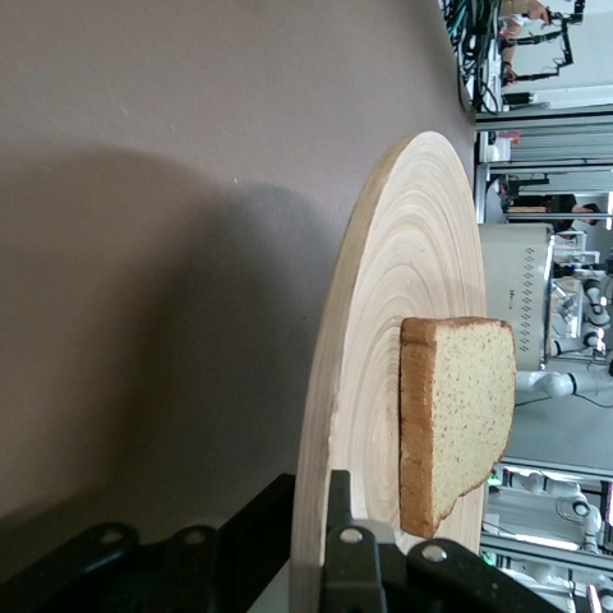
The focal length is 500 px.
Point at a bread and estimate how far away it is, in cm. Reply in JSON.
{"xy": [455, 416], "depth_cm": 24.1}
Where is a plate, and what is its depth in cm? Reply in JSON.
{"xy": [399, 281], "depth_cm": 22.0}
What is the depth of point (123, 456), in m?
0.170
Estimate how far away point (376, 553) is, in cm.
11.1
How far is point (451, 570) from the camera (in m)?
0.103
